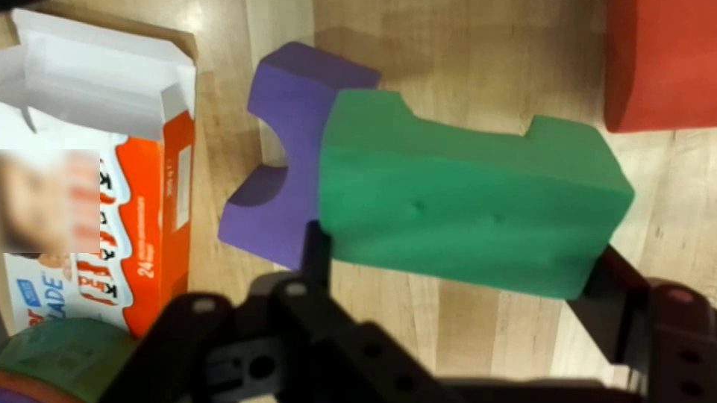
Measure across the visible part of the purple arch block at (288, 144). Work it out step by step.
Actual size ≈ 8.0 cm
Edge pixels: (246, 250), (326, 53)
Size in the image = sqrt((326 - 246)^2 + (250 - 53)^2) = 213 px
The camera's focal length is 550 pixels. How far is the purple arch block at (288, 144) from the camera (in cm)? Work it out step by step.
Depth = focal length * actual size / size in the image = 550 * 8.0 / 213 = 20.7 cm
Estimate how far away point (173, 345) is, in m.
0.099
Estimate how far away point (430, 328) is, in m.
0.258
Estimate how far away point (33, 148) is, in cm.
22.7
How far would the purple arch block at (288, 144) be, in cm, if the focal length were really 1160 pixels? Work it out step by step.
Depth = focal length * actual size / size in the image = 1160 * 8.0 / 213 = 43.6 cm
